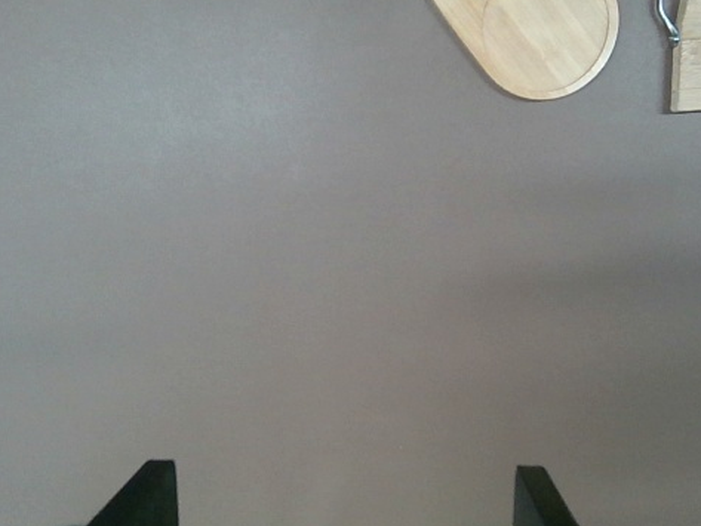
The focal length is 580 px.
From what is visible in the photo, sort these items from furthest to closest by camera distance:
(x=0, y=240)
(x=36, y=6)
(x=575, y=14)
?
(x=0, y=240), (x=36, y=6), (x=575, y=14)

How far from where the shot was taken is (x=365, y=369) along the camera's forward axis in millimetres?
638

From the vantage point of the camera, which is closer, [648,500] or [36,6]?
[36,6]

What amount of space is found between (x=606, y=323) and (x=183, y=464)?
0.512m

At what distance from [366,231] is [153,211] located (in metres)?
0.227

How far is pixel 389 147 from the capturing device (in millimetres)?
585

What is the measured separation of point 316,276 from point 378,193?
0.111m

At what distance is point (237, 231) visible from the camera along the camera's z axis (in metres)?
0.617

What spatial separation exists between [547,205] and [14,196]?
1.845ft

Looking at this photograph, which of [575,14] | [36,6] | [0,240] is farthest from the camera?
[0,240]

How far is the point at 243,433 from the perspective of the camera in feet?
2.188

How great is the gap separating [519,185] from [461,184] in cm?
5.9

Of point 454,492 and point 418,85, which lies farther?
point 454,492

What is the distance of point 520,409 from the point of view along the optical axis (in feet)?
2.076

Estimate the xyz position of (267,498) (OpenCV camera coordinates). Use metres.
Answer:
(-0.099, 0.282, 0.683)

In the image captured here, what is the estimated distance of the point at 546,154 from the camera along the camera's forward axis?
0.573m

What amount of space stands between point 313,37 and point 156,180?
0.714 feet

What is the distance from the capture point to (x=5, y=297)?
2.149 ft

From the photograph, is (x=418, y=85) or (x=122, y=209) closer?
(x=418, y=85)

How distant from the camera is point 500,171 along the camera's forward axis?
1.905ft

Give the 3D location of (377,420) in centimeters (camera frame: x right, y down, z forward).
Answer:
(3.1, 17.9, 65.0)

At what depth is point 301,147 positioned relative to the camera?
593 mm

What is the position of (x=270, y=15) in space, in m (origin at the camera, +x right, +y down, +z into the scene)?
(-0.077, -0.240, 0.569)
